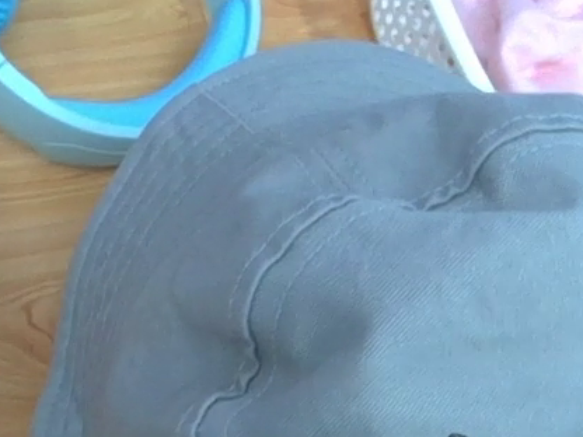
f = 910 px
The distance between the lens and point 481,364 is 18.9cm.
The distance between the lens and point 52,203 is 46.0cm.
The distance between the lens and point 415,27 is 55.8cm.
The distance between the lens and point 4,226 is 44.2cm.
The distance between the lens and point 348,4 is 62.2cm.
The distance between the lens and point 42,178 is 46.4cm.
